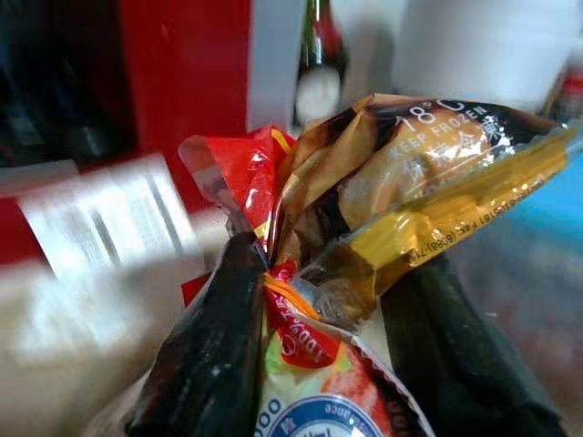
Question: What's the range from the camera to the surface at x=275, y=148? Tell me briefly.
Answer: In camera coordinates, the surface at x=275, y=148 has a depth of 0.099 m.

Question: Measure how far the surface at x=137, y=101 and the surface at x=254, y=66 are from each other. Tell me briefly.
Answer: The surface at x=254, y=66 lies at a distance from the surface at x=137, y=101 of about 0.070 m.

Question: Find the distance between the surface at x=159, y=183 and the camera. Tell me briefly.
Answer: Seen from the camera, the surface at x=159, y=183 lies at a depth of 0.200 m.

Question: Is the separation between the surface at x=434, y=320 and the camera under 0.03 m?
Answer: No

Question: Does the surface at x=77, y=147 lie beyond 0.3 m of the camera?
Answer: No

